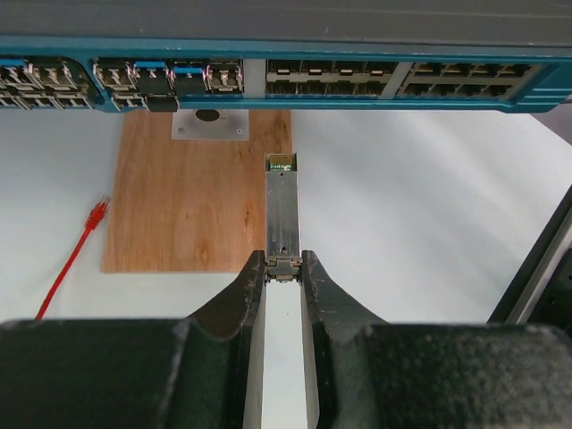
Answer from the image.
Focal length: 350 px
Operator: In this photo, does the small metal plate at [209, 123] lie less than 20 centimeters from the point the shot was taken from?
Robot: No.
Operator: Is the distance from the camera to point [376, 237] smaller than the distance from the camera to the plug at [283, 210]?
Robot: No.
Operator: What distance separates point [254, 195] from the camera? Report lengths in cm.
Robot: Roughly 43.1 centimeters.
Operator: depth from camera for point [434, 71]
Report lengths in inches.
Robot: Roughly 6.3 inches.
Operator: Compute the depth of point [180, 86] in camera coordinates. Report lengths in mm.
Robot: Roughly 141 millimeters.
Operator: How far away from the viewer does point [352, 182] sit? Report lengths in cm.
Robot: Roughly 47.0 centimeters.
